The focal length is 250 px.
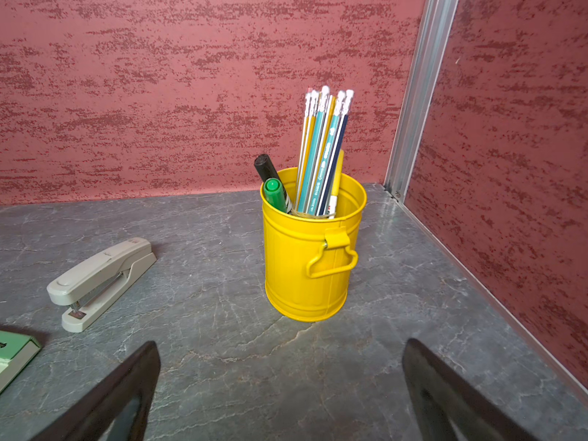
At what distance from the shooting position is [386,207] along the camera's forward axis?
42.7 centimetres

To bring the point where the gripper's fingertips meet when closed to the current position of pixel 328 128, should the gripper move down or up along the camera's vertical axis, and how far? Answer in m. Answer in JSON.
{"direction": "up", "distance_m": 0.123}

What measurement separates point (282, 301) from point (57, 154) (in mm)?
468

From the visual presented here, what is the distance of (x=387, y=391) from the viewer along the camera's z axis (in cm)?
20.4

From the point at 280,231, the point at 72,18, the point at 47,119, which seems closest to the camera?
the point at 280,231

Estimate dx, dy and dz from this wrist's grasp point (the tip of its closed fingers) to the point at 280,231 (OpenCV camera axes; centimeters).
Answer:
(-0.5, -4.1, 10.1)

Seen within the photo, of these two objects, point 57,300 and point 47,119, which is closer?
point 57,300

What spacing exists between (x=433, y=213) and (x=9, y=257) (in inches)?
25.29

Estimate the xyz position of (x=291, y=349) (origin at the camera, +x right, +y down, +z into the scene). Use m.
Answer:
(-0.003, 0.109, 0.226)

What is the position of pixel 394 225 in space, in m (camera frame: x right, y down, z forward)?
(0.150, 0.006, 0.385)

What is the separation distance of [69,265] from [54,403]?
16.9 centimetres

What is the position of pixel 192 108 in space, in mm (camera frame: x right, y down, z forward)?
(-172, -175, 402)

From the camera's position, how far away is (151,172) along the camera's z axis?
1.463 ft

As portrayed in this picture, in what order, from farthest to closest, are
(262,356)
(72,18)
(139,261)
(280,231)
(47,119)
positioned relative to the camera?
(47,119) > (72,18) > (139,261) > (262,356) > (280,231)

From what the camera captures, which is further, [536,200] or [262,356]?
[536,200]

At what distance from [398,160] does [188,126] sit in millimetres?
394

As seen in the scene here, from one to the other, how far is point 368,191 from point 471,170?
15.2 cm

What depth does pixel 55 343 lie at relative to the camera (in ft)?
0.713

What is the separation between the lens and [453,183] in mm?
404

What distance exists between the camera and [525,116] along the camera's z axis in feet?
0.971

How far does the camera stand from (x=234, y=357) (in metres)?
0.217

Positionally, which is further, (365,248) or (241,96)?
(241,96)

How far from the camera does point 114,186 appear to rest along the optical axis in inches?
17.60

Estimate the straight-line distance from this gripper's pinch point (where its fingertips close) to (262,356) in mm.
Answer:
141

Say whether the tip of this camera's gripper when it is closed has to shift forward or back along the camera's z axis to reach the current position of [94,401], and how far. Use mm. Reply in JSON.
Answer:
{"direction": "back", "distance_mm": 32}

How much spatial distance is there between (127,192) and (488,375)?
56.5 cm

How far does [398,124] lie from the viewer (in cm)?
48.0
